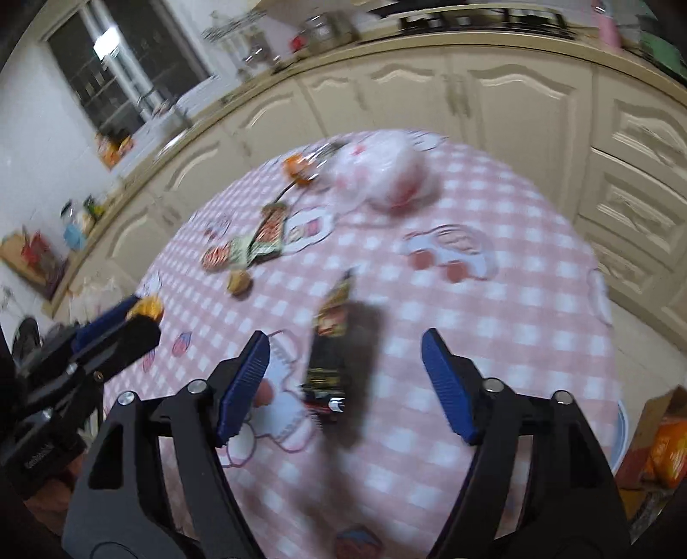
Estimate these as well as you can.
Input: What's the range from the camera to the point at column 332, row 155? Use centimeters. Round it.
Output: 26 centimeters.
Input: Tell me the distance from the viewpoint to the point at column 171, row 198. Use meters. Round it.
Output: 0.95 meters.
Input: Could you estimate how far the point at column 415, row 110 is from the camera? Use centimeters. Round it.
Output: 76 centimeters.
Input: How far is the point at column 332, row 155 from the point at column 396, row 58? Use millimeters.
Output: 671 millimeters.
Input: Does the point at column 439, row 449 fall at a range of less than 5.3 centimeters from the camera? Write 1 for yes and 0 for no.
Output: 0
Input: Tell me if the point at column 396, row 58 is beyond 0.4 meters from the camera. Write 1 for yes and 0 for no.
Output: 1
